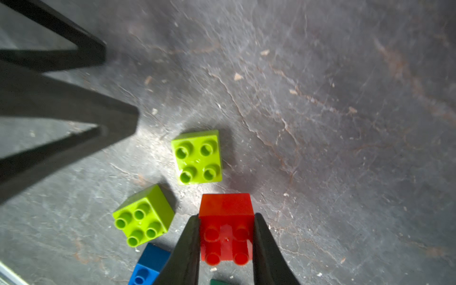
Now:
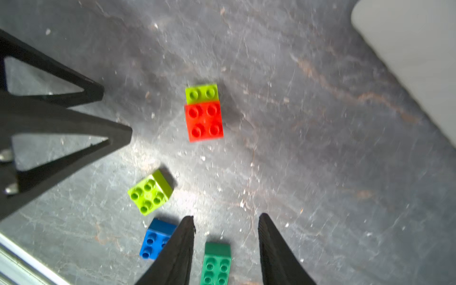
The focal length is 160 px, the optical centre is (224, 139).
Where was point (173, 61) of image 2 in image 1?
[189, 33]
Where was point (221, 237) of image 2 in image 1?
[231, 276]
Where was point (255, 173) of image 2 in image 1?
[288, 206]
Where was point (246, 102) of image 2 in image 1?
[292, 106]
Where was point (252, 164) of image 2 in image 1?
[286, 193]
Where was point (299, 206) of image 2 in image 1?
[341, 254]
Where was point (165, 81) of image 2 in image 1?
[175, 61]
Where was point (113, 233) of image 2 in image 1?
[97, 253]
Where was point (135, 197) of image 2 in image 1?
[122, 224]
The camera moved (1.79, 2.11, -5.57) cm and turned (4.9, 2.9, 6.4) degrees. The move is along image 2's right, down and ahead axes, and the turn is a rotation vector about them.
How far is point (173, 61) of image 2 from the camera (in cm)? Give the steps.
Same point in image 1: (189, 33)
Lens distortion: small, but non-square pixels can throw off triangulation
Depth ≈ 17.1 cm
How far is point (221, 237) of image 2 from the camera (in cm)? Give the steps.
Same point in image 1: (231, 276)
Lens distortion: small, but non-square pixels can throw off triangulation
Depth ≈ 20.0 cm
